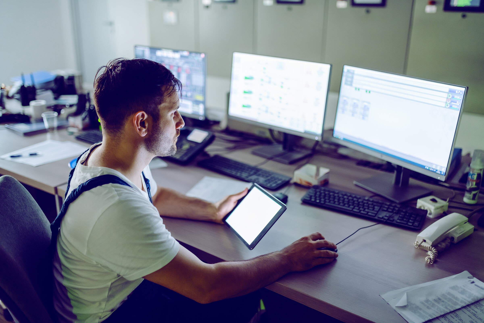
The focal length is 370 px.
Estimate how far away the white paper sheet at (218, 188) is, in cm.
156.7
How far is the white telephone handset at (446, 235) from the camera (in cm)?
116.7
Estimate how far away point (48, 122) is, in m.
2.27
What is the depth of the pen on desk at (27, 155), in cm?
186.7
